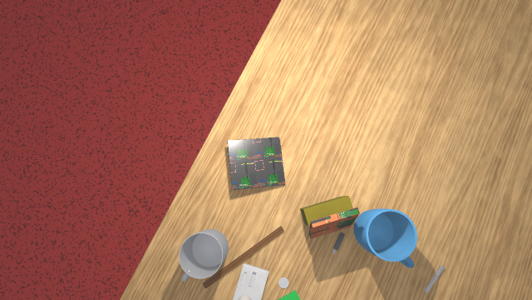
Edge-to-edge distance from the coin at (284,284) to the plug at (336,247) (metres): 0.115
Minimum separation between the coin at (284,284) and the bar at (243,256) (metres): 0.079
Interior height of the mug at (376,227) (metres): 0.096
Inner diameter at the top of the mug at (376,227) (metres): 0.091
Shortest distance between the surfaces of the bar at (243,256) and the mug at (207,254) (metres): 0.012
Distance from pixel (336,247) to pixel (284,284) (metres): 0.140
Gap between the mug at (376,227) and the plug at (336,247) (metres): 0.022
